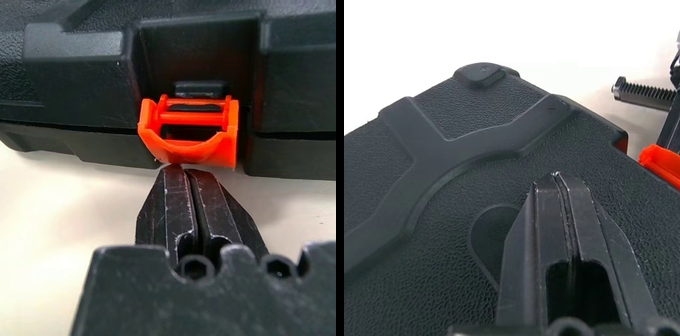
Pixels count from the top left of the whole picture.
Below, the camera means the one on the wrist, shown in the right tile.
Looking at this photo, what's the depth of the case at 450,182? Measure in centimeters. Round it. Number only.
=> 11
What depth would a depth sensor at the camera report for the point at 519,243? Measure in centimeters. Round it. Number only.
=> 6
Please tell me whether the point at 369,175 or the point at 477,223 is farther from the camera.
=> point at 369,175
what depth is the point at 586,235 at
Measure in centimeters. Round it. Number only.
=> 6
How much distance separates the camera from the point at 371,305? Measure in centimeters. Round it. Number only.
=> 9
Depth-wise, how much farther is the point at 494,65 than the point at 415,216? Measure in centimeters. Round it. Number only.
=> 3
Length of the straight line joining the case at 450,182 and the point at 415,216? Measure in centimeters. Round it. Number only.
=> 2
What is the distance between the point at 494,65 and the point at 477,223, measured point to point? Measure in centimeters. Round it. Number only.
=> 8
